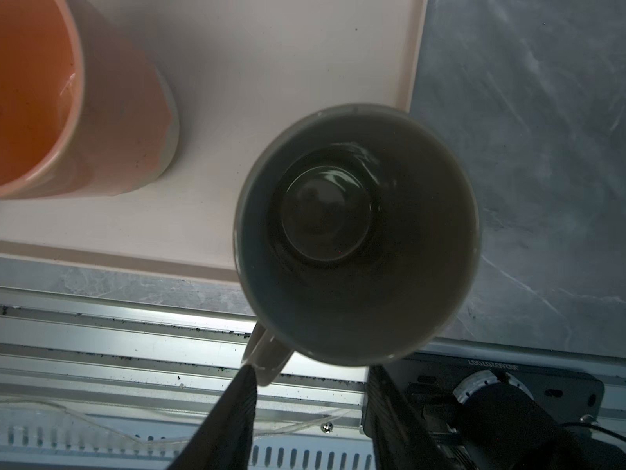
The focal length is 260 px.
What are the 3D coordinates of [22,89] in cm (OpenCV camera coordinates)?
(-16.8, -7.9, 14.9)

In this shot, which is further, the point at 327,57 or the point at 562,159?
the point at 562,159

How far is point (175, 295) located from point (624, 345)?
376 mm

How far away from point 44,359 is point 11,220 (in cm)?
10.4

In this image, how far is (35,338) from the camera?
0.674 feet

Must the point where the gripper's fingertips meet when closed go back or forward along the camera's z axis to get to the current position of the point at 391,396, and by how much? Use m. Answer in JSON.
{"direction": "back", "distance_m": 0.019}

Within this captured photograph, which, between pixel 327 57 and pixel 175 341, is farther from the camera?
pixel 175 341

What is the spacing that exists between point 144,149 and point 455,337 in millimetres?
254

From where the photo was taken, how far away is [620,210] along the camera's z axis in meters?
0.211

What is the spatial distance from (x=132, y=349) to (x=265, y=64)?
0.226 metres

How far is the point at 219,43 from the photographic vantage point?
0.175m

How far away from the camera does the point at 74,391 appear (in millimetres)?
212

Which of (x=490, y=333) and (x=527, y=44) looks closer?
(x=527, y=44)

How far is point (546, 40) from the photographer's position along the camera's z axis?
0.617 ft

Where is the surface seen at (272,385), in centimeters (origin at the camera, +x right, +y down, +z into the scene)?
(-3.3, 11.5, 22.0)

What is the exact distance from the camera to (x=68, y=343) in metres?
0.207

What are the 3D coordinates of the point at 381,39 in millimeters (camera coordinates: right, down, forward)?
(47, -127, 179)

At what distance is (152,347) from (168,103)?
0.172 meters

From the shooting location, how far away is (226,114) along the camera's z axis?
0.182 meters

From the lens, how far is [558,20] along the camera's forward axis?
186 mm

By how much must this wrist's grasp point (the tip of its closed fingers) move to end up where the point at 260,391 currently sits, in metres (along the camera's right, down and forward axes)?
(-0.042, 0.072, 0.124)

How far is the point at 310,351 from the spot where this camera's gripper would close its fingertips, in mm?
22

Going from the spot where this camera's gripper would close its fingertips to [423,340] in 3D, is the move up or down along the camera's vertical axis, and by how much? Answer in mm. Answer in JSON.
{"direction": "up", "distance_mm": 19}

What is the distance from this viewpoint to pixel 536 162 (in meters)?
0.202

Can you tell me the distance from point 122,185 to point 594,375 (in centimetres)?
38.1
